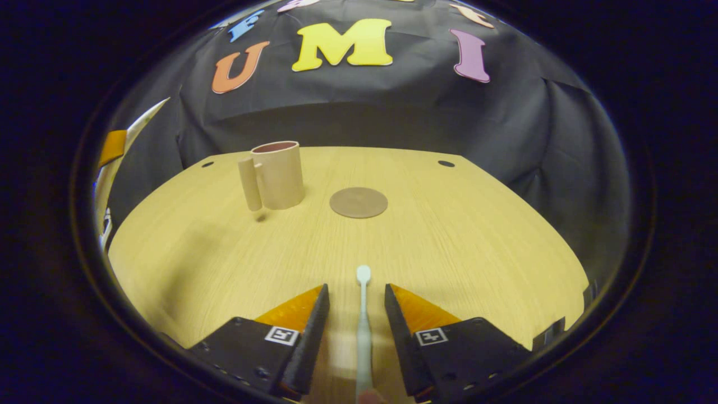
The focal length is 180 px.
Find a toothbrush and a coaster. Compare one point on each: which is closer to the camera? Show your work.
Toothbrush: at (363, 325), depth ≈ 11.2 cm
Coaster: at (358, 202), depth ≈ 28.2 cm
Compare the depths: 11.2 < 28.2
Answer: toothbrush
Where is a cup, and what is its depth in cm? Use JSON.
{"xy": [275, 174], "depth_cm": 22.9}
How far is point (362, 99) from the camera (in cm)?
47.7
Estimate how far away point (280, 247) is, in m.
0.191
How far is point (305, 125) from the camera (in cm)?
54.4
